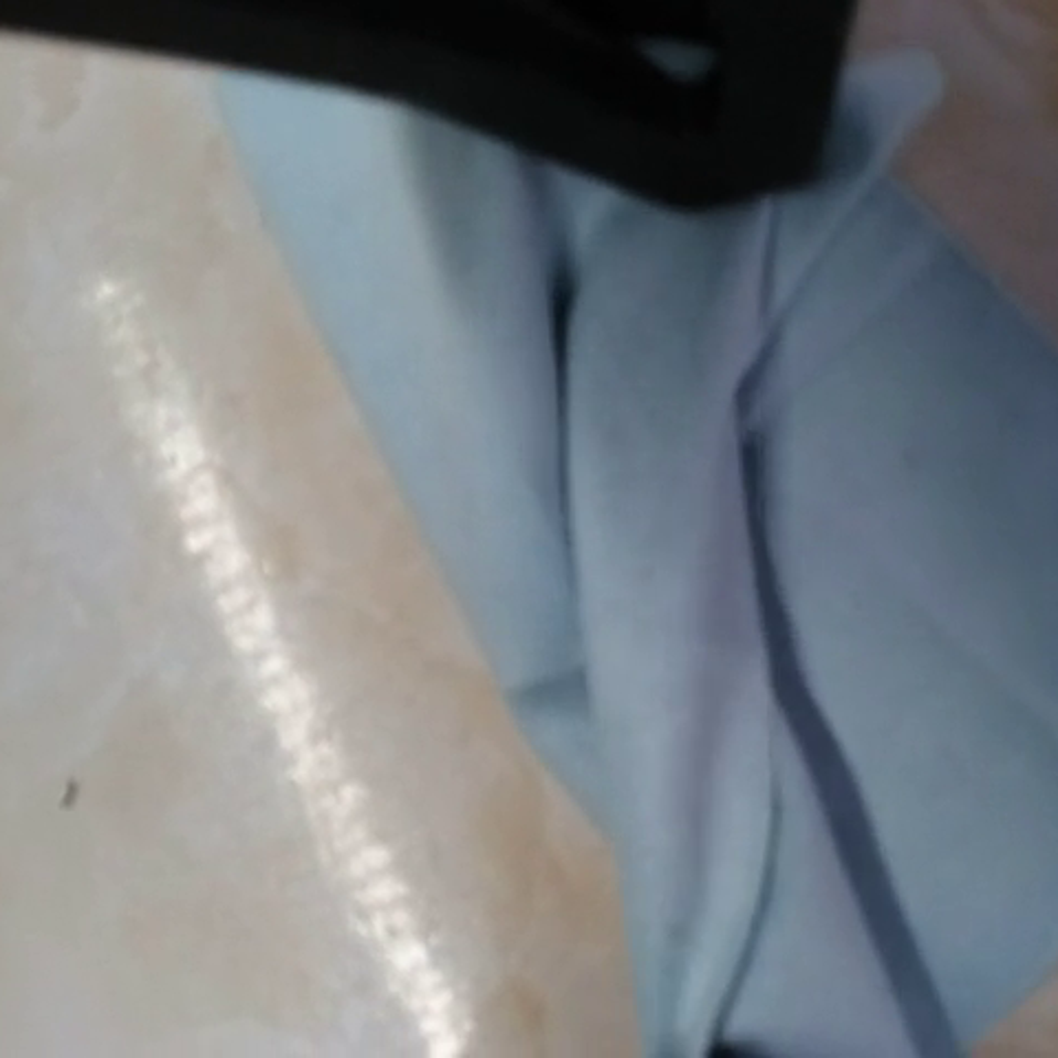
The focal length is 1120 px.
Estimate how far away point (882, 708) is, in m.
0.115
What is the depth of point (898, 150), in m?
0.124
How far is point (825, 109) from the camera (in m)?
0.089
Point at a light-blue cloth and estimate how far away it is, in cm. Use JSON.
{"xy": [889, 655], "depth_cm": 11.5}
